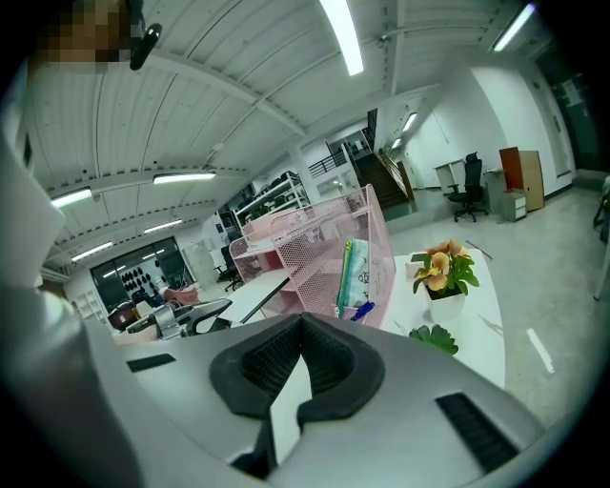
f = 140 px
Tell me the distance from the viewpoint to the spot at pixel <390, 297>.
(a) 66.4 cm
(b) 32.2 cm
(b)
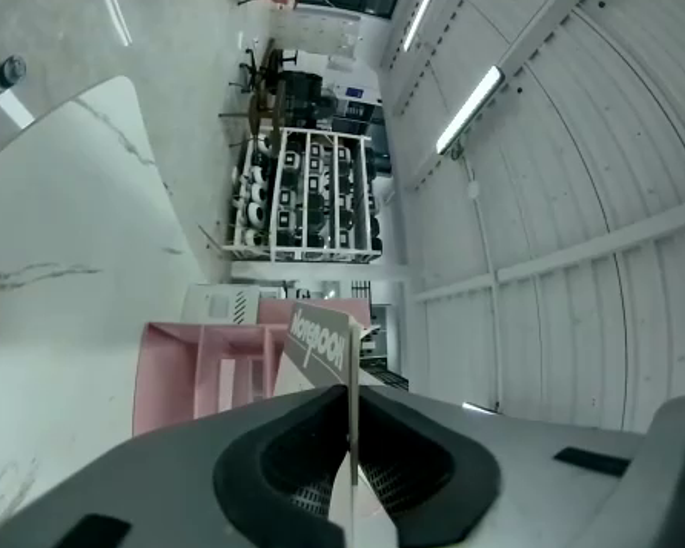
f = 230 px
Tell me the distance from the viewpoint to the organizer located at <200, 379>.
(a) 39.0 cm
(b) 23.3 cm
(b)
